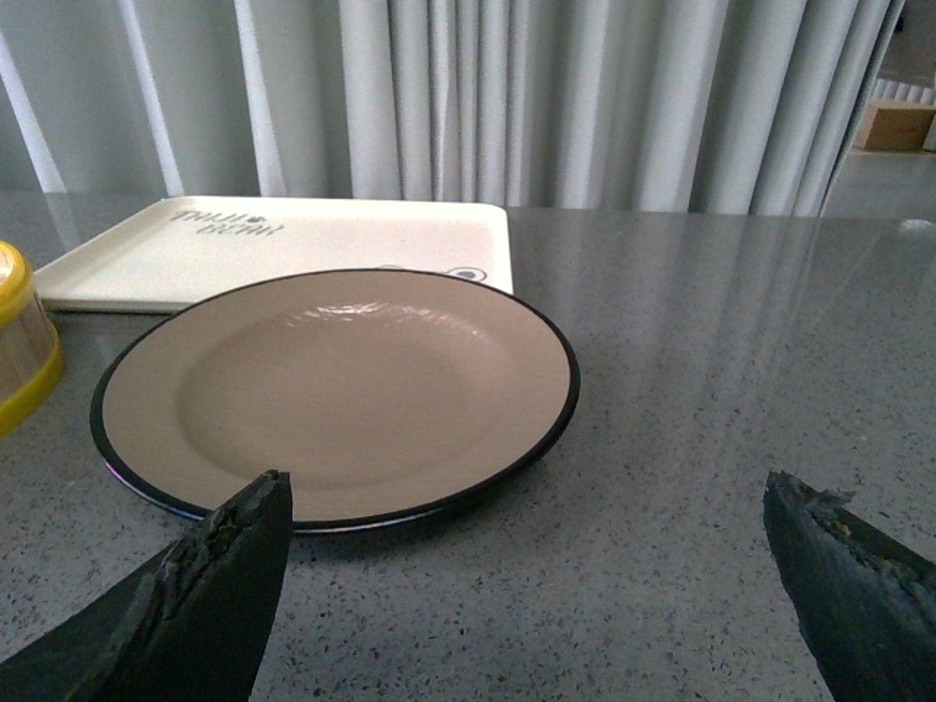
In the gripper's forward direction, the gap from the tips to the plate at <398, 388> measures twenty centimetres.
To be in line with the plate at <398, 388>, the fingertips should slide five centimetres left.
